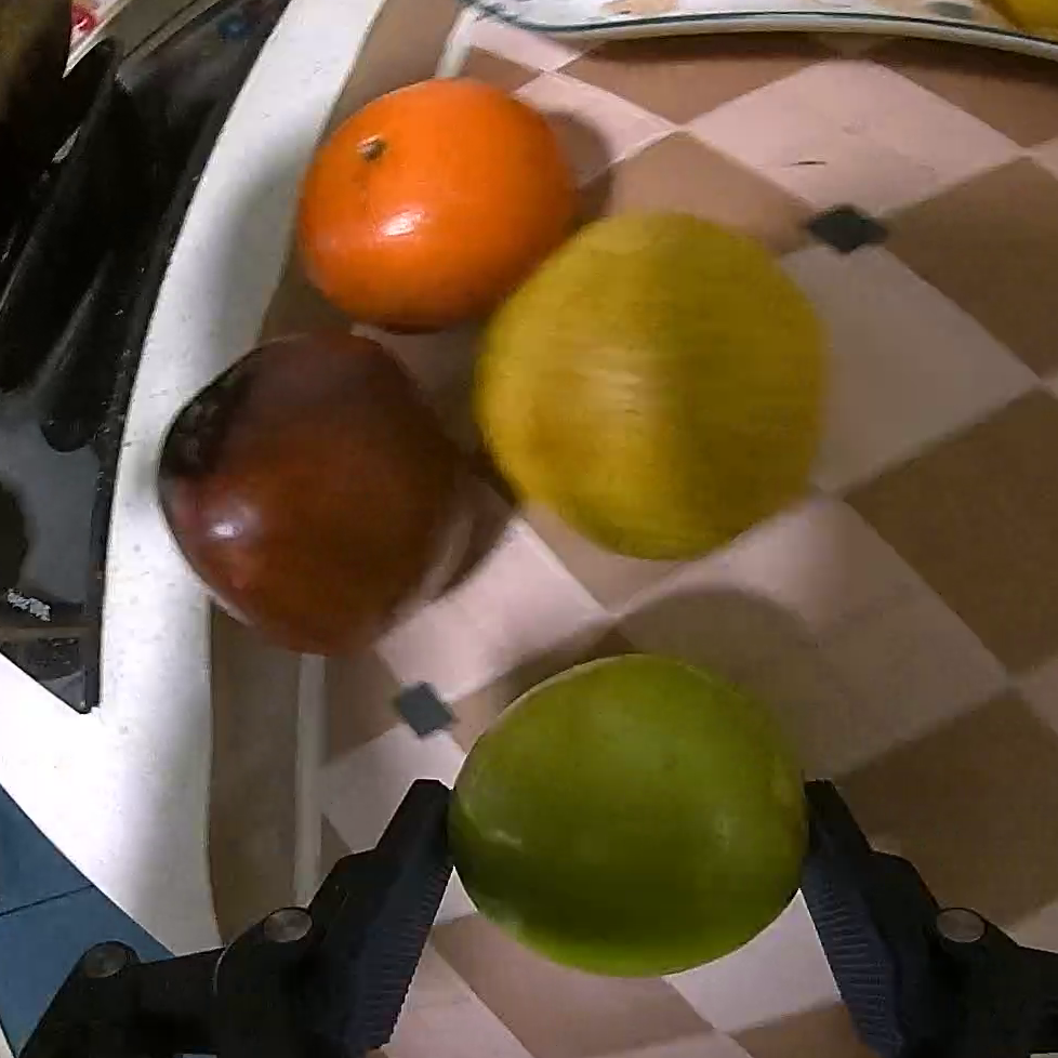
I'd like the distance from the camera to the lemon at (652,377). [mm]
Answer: approximately 88 mm
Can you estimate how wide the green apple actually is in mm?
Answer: approximately 56 mm
